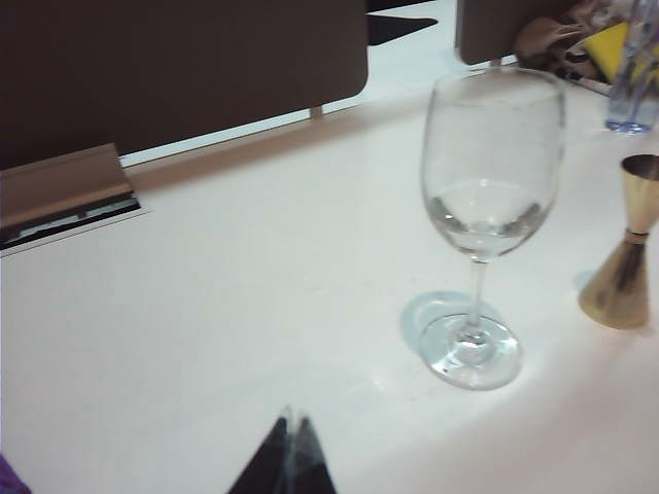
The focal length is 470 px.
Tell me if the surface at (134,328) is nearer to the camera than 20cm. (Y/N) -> N
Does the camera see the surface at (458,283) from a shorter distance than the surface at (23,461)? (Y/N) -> N
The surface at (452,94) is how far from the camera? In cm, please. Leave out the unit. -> 26.2
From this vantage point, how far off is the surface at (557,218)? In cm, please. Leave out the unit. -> 50.1
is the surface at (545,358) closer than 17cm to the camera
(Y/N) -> N
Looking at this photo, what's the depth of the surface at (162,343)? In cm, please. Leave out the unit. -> 39.5
